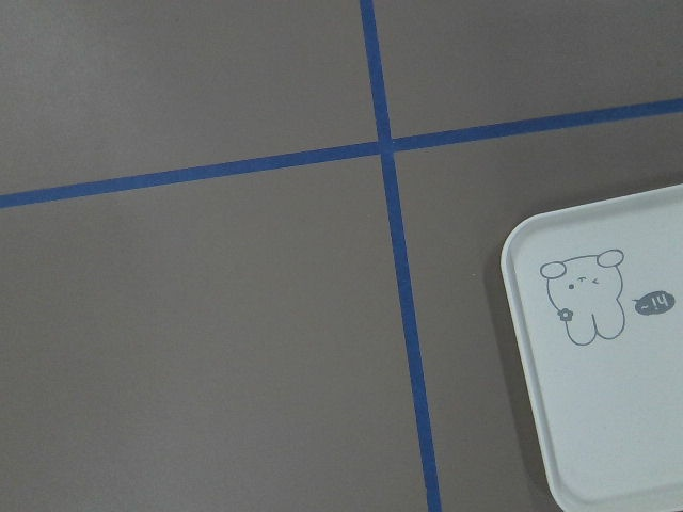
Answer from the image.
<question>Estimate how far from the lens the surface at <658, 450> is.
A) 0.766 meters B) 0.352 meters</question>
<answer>B)</answer>
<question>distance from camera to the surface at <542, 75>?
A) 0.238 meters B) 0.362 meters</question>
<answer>B)</answer>
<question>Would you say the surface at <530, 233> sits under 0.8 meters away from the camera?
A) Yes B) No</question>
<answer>A)</answer>
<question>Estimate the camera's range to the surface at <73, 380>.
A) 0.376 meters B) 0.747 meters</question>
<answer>A)</answer>
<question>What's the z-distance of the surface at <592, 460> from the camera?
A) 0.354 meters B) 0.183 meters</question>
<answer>A)</answer>
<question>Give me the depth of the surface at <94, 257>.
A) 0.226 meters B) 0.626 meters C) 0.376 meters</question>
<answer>C)</answer>
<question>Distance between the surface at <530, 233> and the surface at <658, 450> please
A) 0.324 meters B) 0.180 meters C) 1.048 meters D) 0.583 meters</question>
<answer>B)</answer>
